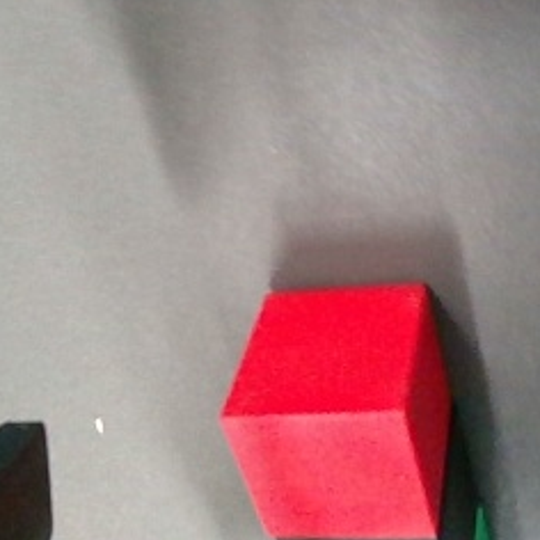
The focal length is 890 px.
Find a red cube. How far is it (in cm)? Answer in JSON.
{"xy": [335, 415], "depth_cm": 15.1}
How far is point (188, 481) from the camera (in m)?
0.22
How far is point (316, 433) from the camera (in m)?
0.15
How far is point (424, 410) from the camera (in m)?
0.16
